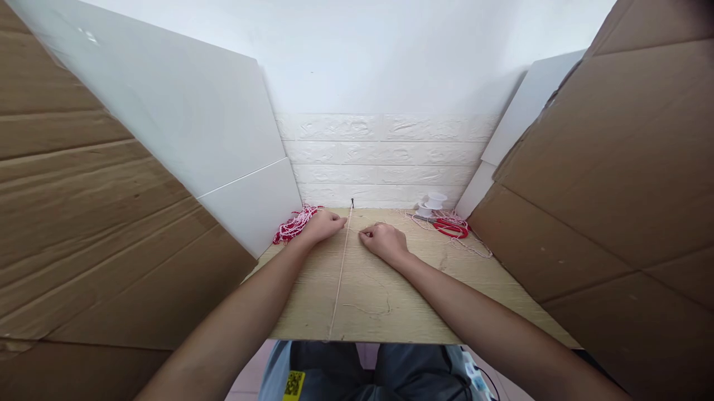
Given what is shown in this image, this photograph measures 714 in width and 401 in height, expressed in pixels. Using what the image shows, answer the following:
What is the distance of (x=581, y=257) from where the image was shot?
0.829 feet

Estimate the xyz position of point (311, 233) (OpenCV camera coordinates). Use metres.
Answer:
(-0.101, 0.088, 0.360)

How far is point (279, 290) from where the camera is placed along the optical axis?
0.282m

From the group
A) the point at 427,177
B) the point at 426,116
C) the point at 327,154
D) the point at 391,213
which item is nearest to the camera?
the point at 426,116

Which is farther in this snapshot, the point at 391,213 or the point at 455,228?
the point at 391,213

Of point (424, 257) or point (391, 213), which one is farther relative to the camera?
point (391, 213)

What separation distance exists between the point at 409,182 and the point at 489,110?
0.853ft

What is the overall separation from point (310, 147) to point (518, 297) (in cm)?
58.4

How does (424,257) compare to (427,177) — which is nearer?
(424,257)

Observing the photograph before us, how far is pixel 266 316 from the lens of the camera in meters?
0.254

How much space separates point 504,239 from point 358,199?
0.377 m

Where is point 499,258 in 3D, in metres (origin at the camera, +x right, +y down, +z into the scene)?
(0.301, 0.167, 0.380)

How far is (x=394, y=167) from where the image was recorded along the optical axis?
464 millimetres

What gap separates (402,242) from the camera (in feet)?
1.247

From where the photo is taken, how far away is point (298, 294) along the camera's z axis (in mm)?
314

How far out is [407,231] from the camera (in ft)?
1.546

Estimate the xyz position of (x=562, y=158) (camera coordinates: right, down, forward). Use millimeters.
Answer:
(300, -83, 261)

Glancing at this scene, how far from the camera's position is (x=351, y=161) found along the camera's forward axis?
1.495ft

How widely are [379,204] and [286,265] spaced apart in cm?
34.5

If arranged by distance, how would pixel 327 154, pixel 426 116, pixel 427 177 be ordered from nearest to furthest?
pixel 426 116, pixel 327 154, pixel 427 177

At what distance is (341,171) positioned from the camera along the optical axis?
478 mm

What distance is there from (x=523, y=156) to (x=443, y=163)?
0.163m

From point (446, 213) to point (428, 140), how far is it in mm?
287
